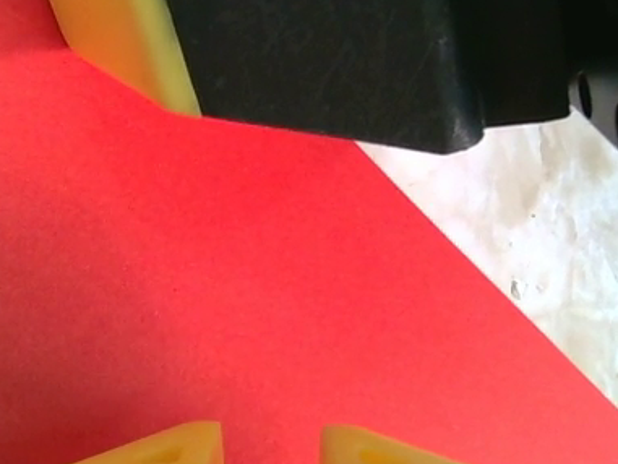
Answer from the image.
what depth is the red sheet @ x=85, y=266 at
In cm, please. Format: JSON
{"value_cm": 10.5}

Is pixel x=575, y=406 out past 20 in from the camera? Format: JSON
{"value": false}

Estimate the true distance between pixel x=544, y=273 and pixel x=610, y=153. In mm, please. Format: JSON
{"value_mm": 84}

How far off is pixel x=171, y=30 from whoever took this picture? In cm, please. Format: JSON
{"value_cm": 7.5}

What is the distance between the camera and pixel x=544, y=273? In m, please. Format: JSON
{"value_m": 0.222}

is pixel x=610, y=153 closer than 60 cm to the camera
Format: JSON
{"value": true}

